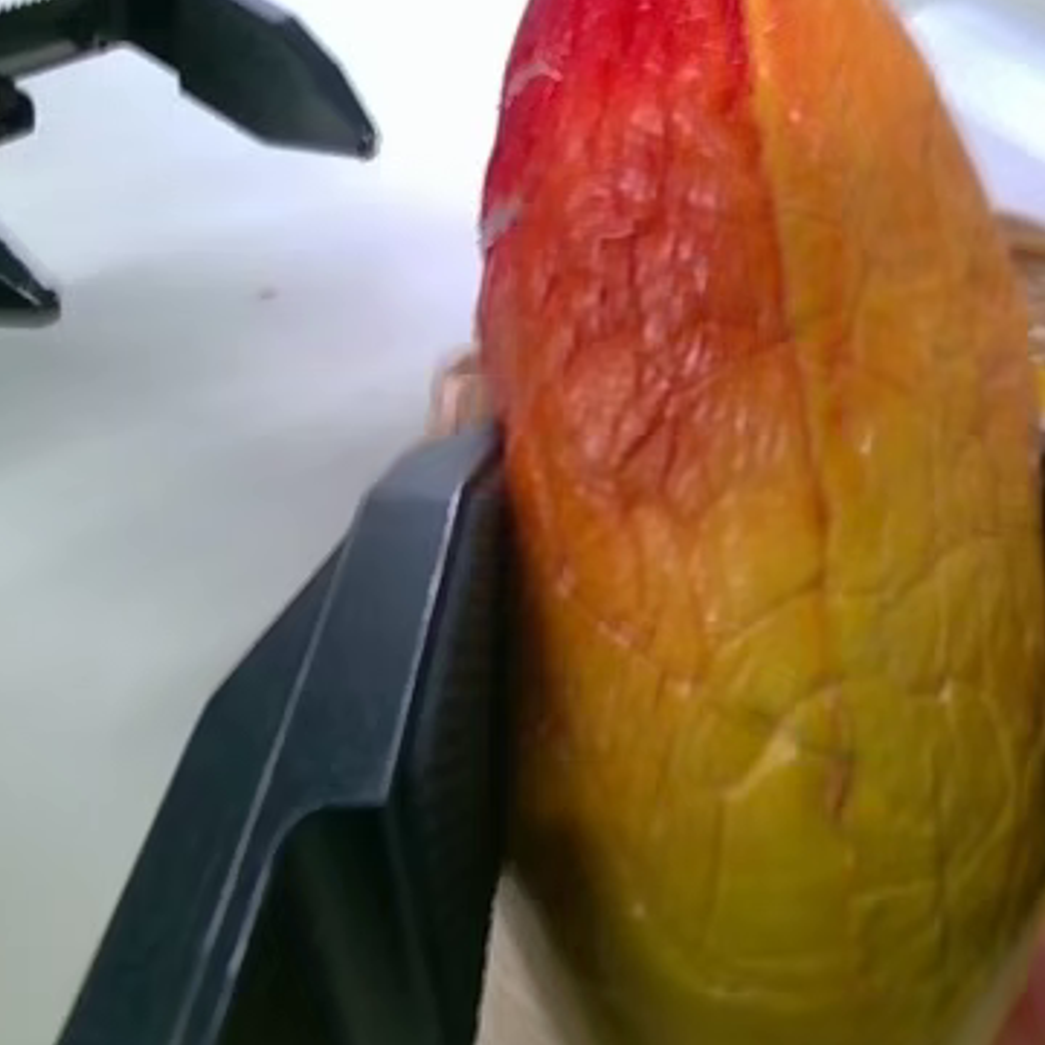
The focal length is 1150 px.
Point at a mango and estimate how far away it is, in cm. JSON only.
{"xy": [761, 381], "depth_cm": 7.0}
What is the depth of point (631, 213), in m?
0.075
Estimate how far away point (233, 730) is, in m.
0.061
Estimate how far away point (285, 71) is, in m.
0.219
